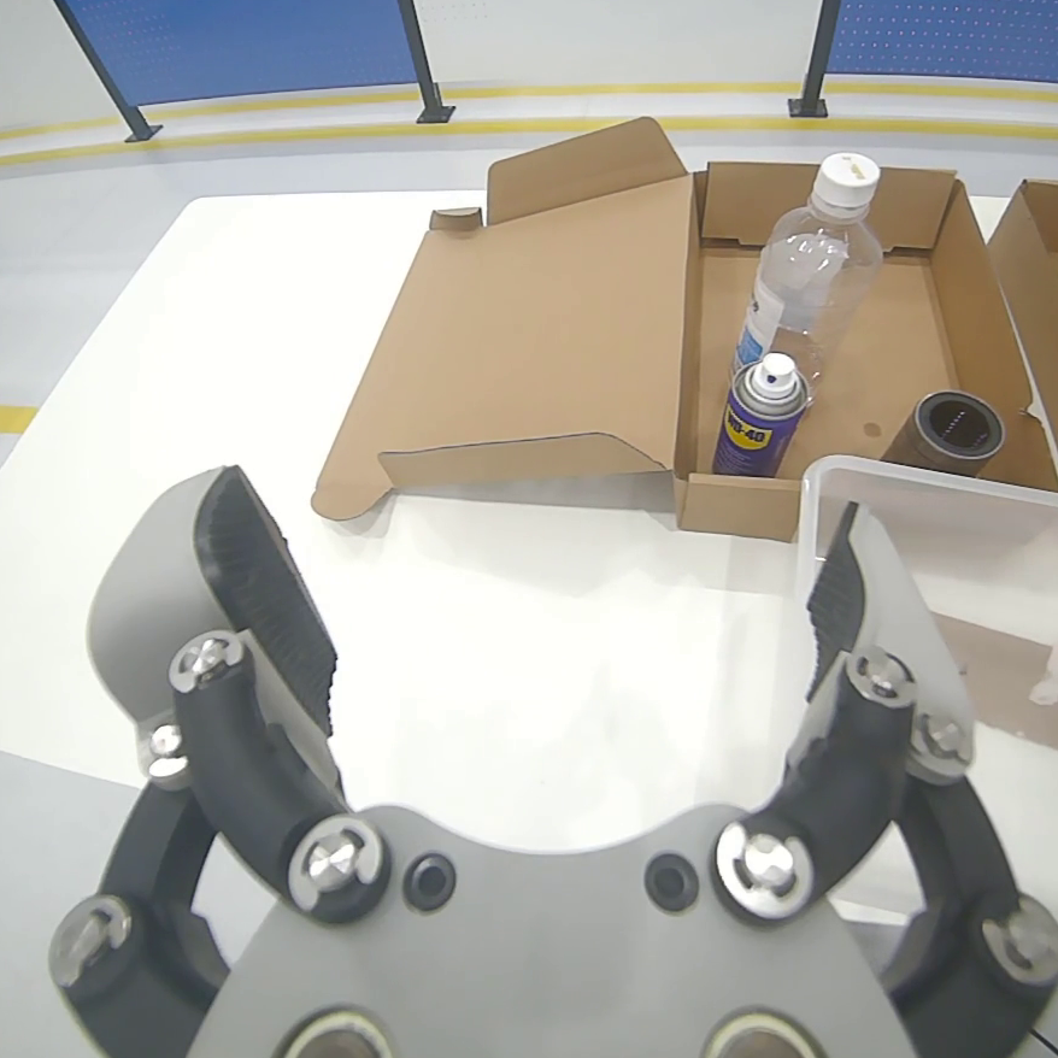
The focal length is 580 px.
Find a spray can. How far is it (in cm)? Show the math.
Pixel: (759, 418)
Opposite edges: (726, 402), (793, 434)
Apparent size = √((793 − 726)² + (434 − 402)²) = 74 px
True size ≈ 4.1 cm
Depth = focal length × true size / apparent size = 580 × 4.1 / 74 = 32.1 cm
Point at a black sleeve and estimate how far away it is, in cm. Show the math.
Pixel: (952, 428)
Opposite edges: (904, 423), (1004, 441)
Apparent size = √((1004 − 904)² + (441 − 423)²) = 102 px
True size ≈ 5.5 cm
Depth = focal length × true size / apparent size = 580 × 5.5 / 102 = 31.3 cm
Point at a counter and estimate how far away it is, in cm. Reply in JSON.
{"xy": [516, 632], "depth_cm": 36.9}
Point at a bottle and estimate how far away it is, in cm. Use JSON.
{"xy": [810, 281], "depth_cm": 31.5}
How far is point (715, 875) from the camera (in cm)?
5.9
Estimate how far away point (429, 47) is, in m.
2.170
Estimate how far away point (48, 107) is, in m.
2.588
